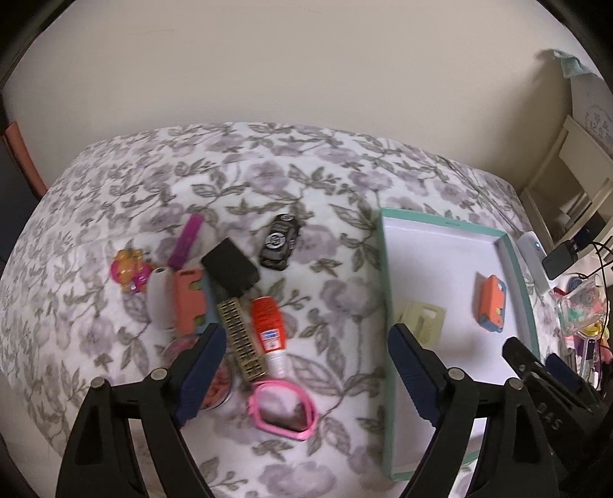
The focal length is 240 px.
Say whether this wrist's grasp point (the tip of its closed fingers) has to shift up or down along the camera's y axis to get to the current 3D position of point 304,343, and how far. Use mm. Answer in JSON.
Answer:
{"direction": "down", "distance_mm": 41}

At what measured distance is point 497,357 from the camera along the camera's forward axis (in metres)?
0.197

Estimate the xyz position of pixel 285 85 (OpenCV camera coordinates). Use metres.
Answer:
(-0.039, -0.348, 0.365)

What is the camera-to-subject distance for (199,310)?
0.201m

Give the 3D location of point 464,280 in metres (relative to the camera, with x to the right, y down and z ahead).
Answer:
(0.202, 0.022, 0.250)

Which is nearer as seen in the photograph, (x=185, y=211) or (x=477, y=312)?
(x=477, y=312)

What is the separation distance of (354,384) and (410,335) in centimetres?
12.5

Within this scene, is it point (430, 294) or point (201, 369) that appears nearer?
point (201, 369)

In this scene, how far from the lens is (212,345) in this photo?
93mm

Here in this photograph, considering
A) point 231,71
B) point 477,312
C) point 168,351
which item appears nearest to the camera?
point 168,351

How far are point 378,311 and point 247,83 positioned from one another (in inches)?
18.74

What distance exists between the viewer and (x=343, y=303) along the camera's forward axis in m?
0.234

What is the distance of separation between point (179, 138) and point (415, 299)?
0.523 meters

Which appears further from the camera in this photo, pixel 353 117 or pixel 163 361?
pixel 353 117

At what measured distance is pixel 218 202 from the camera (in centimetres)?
29.8

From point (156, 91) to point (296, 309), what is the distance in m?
0.593

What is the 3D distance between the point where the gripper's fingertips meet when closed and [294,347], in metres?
0.091

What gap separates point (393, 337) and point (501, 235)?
32.0 cm

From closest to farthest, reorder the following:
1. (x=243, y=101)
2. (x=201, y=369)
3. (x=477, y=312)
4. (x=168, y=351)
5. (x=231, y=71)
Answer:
(x=201, y=369)
(x=168, y=351)
(x=477, y=312)
(x=231, y=71)
(x=243, y=101)

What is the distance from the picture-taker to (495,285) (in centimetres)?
22.3

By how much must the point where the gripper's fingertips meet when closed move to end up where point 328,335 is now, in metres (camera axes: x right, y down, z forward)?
(0.023, 0.034, 0.087)

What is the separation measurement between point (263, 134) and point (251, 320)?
0.347 meters

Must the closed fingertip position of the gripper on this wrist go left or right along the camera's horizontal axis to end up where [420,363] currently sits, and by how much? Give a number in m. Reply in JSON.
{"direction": "right", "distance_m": 0.045}

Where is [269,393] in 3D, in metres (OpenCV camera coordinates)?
(-0.032, 0.116, 0.186)

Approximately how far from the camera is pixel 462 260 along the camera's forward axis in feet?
0.872

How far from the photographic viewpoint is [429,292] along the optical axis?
0.790 ft

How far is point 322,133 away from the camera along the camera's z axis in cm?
40.0
